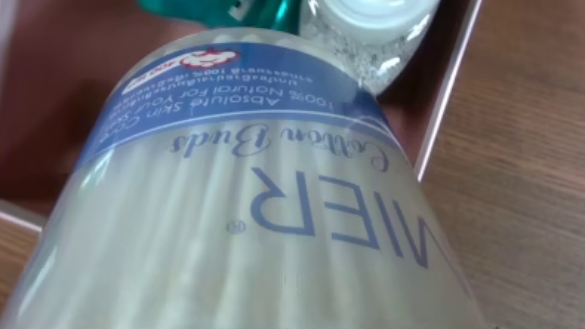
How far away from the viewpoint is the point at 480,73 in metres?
0.268

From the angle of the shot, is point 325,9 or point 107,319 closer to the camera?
point 107,319

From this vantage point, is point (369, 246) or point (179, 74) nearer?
point (369, 246)

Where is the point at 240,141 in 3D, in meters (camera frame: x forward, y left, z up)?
(0.072, 0.008, 0.003)

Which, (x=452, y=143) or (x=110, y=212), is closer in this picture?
(x=110, y=212)

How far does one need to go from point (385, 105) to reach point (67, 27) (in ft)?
0.582

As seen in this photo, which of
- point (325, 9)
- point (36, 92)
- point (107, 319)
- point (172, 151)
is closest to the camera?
point (107, 319)

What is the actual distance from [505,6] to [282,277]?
0.844 ft

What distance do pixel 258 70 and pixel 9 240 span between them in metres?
0.292

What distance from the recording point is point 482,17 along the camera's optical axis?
0.866 feet

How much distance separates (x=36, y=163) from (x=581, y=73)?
29.4cm

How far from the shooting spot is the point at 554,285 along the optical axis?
0.913ft

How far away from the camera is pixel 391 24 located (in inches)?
6.23

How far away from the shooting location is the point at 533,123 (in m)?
0.269

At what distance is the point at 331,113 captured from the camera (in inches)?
3.23

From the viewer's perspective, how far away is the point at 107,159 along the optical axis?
0.250 ft

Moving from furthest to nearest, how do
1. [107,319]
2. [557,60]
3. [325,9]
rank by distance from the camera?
[557,60] > [325,9] > [107,319]

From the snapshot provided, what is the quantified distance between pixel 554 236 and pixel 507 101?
79 millimetres

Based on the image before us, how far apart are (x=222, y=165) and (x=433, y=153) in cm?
22.6

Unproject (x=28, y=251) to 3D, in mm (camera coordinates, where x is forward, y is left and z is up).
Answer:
(306, 175, -57)

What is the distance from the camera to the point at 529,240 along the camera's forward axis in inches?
10.89

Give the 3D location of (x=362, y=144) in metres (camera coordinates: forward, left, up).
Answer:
(0.079, -0.011, 0.003)

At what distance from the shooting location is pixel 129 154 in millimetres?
74
